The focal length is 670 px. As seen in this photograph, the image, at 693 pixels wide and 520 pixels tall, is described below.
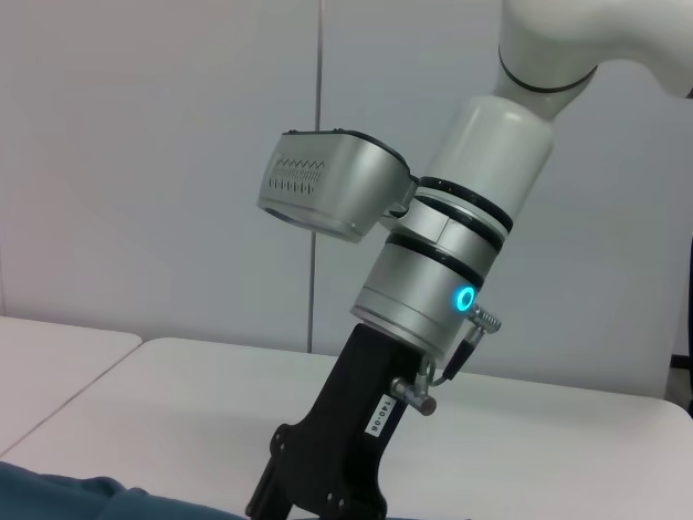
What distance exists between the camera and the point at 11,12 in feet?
2.455

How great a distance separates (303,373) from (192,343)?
149mm

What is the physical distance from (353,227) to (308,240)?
0.428m

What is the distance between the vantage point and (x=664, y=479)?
56.5 centimetres

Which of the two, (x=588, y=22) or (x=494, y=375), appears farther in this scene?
(x=494, y=375)

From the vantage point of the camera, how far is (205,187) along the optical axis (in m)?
0.763

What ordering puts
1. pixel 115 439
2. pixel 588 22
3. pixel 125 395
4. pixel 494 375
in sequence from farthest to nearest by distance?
pixel 494 375, pixel 125 395, pixel 115 439, pixel 588 22

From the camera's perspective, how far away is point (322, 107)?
2.363 feet

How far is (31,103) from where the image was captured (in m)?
0.771

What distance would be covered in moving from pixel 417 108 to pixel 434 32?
7.6 cm

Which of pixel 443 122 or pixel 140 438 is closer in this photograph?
pixel 140 438

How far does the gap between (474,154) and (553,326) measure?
42.6 cm

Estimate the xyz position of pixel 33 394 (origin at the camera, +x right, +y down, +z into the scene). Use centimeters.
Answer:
(-29.5, 12.7, 64.0)

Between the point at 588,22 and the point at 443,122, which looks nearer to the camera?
the point at 588,22

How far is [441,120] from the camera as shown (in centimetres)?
70.6

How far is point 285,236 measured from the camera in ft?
2.502

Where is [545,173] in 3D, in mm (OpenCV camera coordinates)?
(207, -90, 706)

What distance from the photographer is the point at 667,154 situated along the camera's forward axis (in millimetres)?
680

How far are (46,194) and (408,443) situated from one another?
0.512 m

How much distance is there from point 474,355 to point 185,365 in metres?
0.320

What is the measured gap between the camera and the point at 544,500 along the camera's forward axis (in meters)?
0.525

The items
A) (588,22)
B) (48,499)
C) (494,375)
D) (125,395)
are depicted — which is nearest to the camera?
(588,22)

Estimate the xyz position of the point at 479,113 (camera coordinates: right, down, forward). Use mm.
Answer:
(73, -81, 372)
